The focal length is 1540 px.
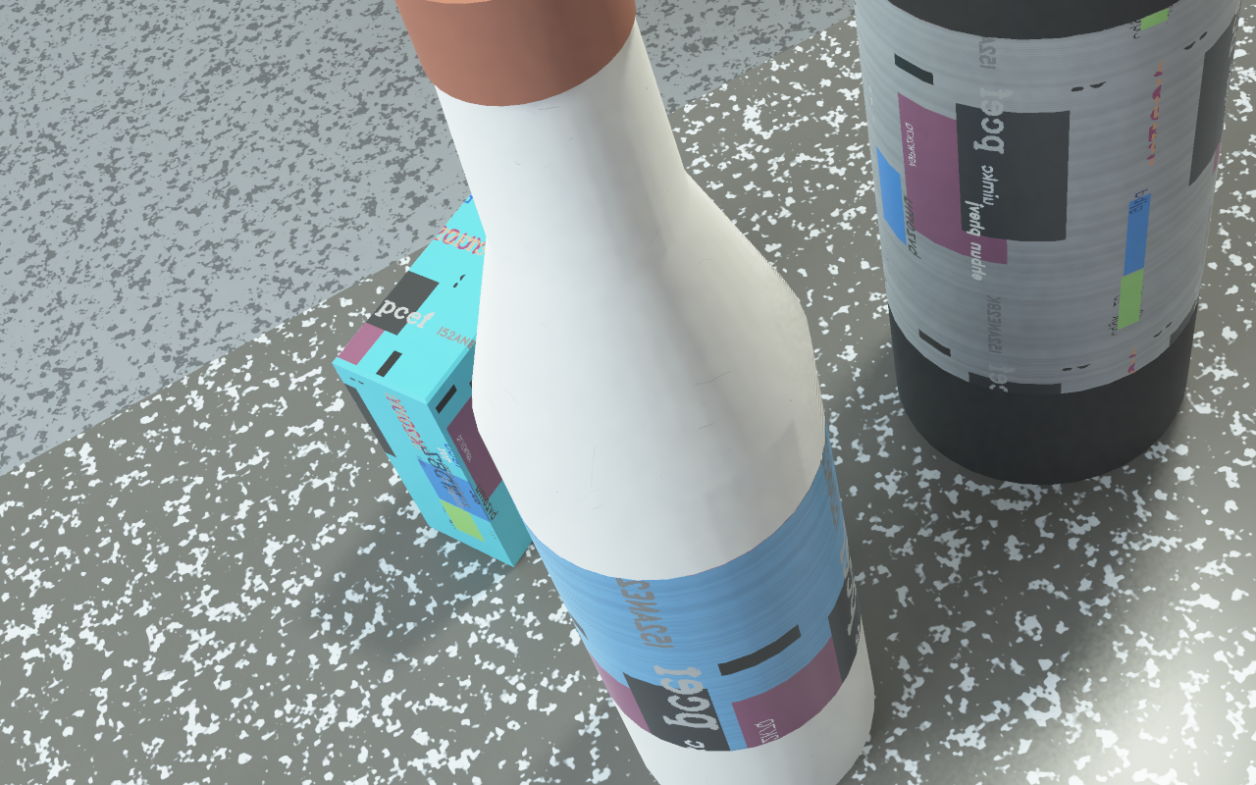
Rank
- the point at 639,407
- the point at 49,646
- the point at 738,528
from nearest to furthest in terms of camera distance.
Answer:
the point at 639,407 < the point at 738,528 < the point at 49,646

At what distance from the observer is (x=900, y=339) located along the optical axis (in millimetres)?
387

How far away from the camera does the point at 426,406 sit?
13.89 inches

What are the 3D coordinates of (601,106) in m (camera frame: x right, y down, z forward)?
(-0.003, -0.038, 0.204)

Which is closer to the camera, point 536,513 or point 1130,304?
point 536,513

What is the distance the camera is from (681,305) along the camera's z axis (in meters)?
0.232

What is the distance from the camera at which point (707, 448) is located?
0.245 m

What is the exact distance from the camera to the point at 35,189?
6.489 feet

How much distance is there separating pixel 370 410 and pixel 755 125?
17.8 cm

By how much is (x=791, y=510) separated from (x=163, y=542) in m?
0.237

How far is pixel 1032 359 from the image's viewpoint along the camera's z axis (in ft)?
1.156

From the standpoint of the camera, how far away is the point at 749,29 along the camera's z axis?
187.8 centimetres

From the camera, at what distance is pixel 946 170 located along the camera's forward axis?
12.35 inches

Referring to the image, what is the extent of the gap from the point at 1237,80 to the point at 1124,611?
0.183 metres

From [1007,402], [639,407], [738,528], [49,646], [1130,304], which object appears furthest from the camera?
[49,646]

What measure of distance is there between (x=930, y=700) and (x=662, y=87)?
1.546 metres

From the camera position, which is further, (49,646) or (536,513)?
(49,646)

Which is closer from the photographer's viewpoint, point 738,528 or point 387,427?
point 738,528

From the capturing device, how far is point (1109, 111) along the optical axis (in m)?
0.290

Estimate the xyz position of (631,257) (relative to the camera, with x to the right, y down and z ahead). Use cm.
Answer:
(0.1, -2.0, 22.4)

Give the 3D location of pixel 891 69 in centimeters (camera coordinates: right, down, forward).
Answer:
(5.2, -6.4, 30.5)

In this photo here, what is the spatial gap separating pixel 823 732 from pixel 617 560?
9.6 cm

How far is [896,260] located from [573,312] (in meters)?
0.149
